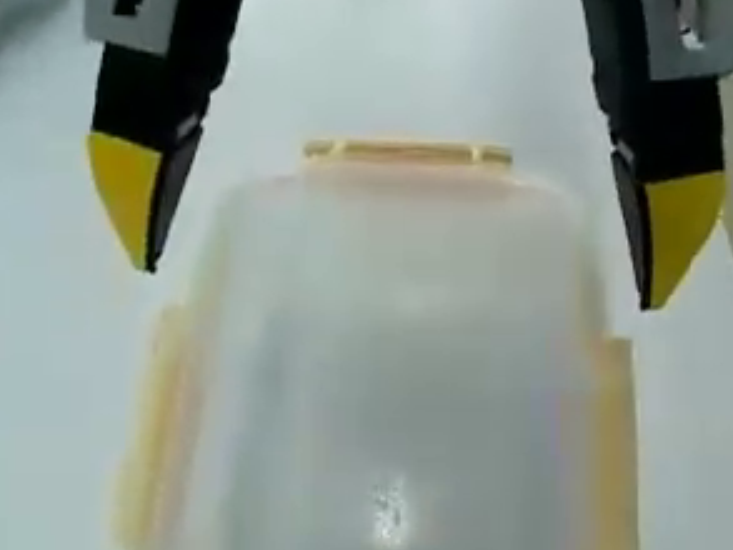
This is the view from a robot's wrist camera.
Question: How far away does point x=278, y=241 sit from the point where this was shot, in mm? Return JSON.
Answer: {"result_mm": 234}

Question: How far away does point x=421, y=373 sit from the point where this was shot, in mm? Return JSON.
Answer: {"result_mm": 194}

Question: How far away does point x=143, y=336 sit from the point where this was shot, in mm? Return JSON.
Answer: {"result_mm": 215}

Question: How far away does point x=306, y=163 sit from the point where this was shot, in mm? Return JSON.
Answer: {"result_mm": 259}

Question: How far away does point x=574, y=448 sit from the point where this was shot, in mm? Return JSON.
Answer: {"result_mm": 174}

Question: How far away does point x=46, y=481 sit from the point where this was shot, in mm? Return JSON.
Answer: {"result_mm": 183}

